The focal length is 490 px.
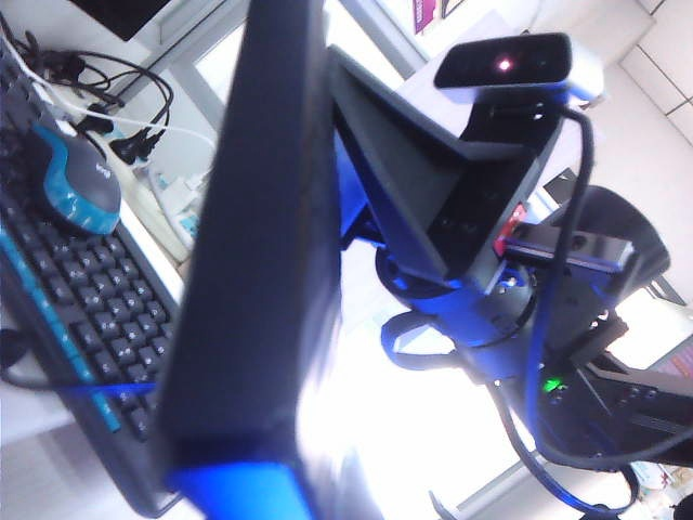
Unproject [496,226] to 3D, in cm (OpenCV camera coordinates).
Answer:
(4.9, -1.2, 17.2)

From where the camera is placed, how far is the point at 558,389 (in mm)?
270

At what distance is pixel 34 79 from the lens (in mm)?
493

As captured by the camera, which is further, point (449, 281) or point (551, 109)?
point (551, 109)

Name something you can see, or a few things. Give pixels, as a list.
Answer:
- hard drive (260, 217)

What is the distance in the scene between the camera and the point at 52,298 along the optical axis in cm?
27.2

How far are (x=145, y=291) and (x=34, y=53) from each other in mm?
401

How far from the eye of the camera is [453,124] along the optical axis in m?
0.57

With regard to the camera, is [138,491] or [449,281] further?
[138,491]

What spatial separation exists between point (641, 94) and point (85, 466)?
377.0 centimetres

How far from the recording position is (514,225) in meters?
0.18

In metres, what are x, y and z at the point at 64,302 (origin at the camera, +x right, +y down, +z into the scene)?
(-0.163, 0.023, 0.277)

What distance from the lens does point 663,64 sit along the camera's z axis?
312.4 cm

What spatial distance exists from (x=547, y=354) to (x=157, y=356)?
0.23 m

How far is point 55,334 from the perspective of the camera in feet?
0.85

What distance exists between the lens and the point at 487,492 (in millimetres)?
2793

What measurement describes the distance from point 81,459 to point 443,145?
0.995 ft

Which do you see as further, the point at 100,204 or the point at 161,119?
the point at 161,119
